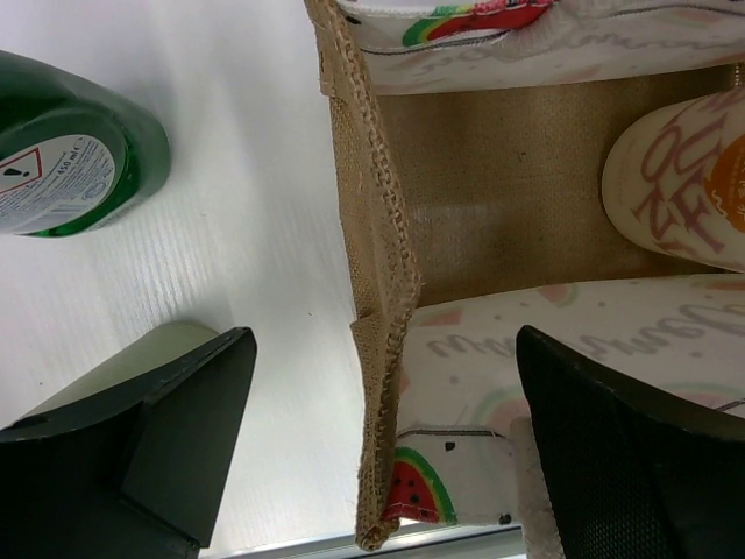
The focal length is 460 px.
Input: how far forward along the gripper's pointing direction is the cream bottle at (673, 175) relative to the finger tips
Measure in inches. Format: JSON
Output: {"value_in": 2.7}
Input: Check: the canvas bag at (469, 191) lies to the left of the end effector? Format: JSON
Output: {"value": false}
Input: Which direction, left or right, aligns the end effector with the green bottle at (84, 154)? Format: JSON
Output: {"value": "left"}
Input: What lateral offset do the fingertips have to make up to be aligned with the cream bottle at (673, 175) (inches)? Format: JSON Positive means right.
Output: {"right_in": 4.6}
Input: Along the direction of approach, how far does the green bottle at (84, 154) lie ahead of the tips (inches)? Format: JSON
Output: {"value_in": 2.5}
